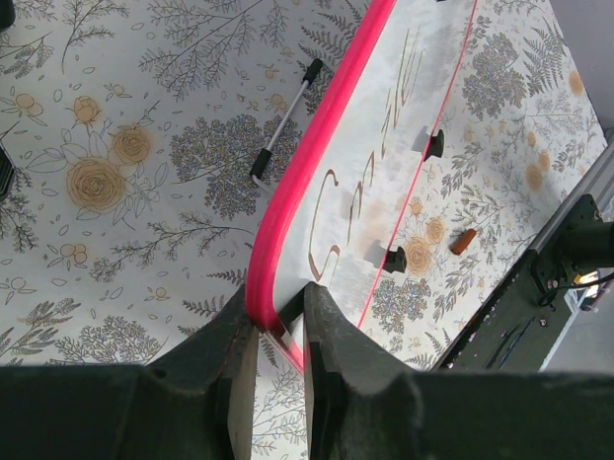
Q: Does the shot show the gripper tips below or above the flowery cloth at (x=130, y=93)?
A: below
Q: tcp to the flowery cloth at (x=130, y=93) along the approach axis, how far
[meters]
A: 0.217
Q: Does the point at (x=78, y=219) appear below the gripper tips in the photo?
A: no
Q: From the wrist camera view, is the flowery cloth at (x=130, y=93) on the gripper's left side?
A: yes
